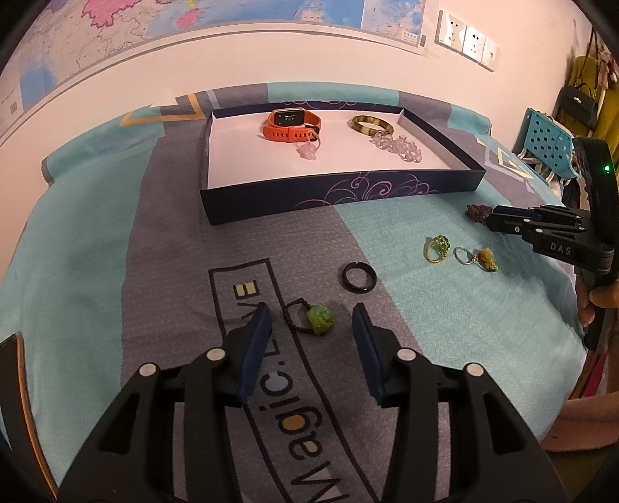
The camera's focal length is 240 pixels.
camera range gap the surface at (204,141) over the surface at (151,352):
9 cm
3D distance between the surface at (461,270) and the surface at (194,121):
39 cm
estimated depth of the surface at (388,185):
19 cm
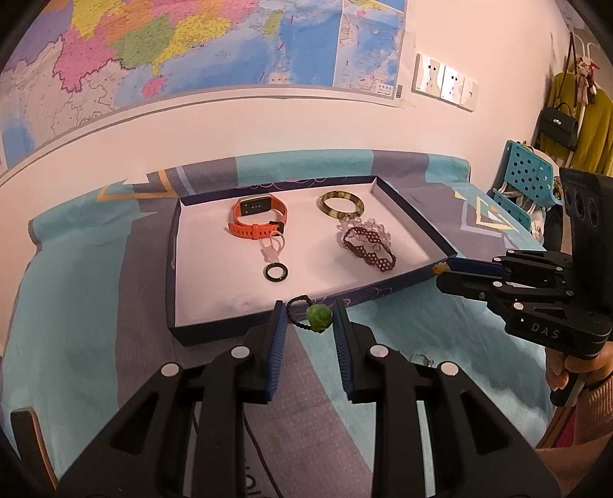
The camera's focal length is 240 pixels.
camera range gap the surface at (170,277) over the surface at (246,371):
11 cm
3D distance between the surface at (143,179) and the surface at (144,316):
22 cm
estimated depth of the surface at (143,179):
28 cm
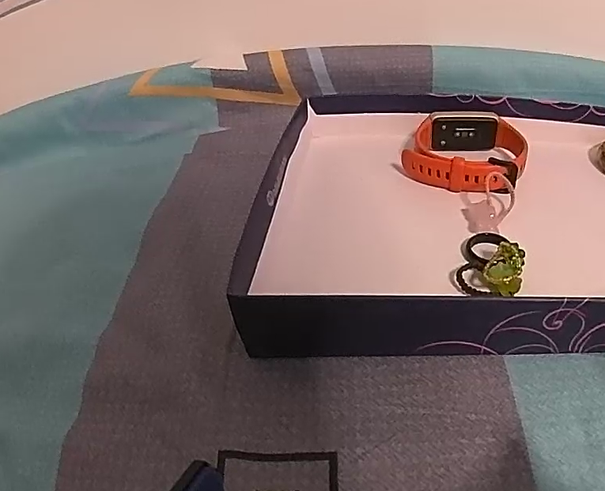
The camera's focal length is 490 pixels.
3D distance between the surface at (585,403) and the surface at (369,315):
8 cm
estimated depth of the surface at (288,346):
18 cm
